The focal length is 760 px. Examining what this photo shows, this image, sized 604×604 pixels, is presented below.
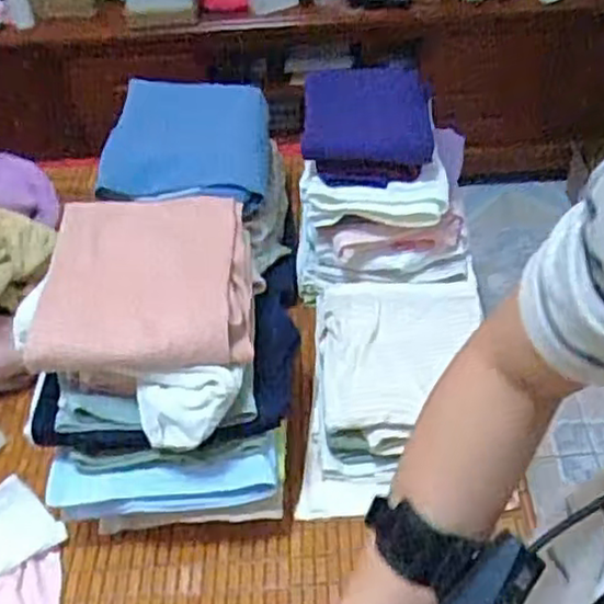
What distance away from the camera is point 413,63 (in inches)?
73.45

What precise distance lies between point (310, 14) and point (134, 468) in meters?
1.27

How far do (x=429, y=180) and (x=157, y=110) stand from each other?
0.44 m

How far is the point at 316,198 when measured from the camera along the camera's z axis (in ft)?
3.48

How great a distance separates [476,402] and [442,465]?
0.04 m

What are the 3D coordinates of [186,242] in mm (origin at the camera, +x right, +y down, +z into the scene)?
(-135, -71, 904)

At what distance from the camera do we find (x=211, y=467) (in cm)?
85.5

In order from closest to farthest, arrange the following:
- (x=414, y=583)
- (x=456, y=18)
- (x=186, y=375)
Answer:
(x=414, y=583), (x=186, y=375), (x=456, y=18)

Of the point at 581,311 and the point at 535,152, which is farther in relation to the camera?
the point at 535,152

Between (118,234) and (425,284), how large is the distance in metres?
0.46

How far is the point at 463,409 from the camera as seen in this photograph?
1.470 feet

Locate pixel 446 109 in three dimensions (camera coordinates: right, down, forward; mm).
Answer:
(367, -488, 1876)

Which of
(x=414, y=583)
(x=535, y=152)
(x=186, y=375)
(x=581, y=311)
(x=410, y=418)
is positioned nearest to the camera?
(x=581, y=311)

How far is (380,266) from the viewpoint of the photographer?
1.13 metres

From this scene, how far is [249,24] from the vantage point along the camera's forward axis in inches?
69.80

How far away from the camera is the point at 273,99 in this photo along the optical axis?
6.717ft

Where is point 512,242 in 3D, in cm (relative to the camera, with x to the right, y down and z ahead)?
(56.5, -15.9, 200.6)

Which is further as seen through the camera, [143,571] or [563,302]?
[143,571]

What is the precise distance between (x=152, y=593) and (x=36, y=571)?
0.14m

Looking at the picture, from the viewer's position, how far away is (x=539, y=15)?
5.676 feet

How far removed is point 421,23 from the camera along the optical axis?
5.947 feet

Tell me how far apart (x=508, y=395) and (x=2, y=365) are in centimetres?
81.6

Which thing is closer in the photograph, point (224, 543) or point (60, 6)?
point (224, 543)
